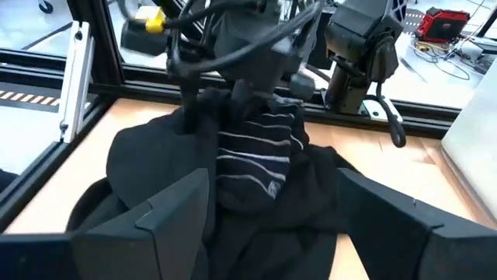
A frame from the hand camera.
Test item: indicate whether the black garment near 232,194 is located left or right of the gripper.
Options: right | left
left
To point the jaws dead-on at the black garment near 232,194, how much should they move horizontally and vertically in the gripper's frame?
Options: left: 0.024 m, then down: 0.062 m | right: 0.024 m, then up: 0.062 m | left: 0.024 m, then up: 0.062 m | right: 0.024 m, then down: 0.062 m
left: 0.024 m, then down: 0.062 m
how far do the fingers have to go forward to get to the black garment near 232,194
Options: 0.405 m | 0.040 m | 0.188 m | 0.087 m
0.087 m
